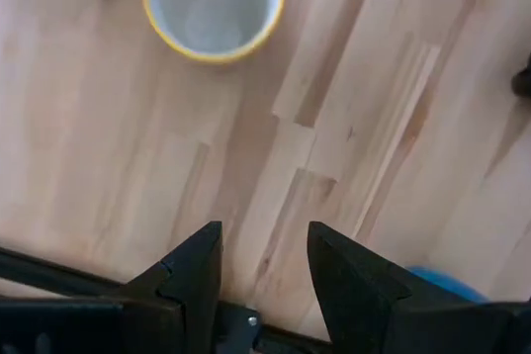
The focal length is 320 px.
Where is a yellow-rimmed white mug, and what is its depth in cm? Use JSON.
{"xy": [215, 30], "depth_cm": 29.1}
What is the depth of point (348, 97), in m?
0.310
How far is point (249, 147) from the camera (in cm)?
31.7
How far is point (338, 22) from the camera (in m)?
0.294
